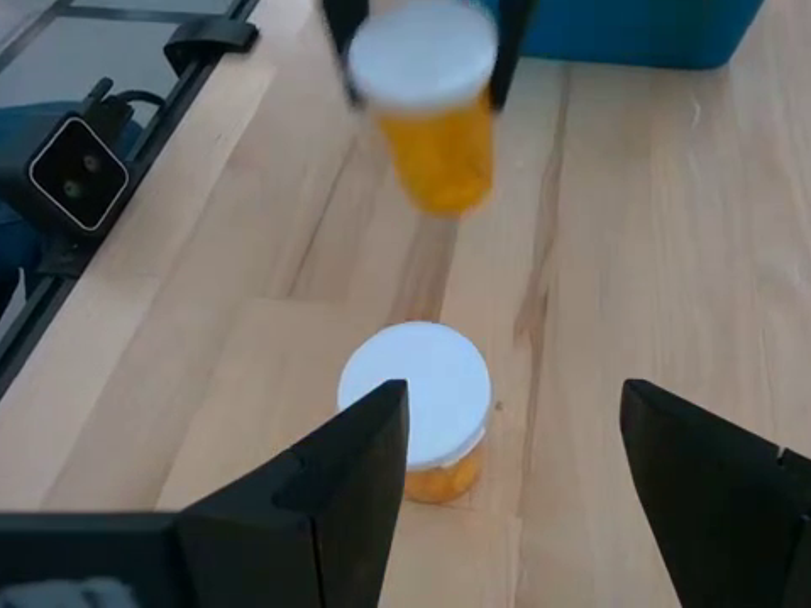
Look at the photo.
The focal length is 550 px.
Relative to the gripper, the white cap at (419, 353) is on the left.
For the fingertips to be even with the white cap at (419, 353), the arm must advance 2.1 inches.
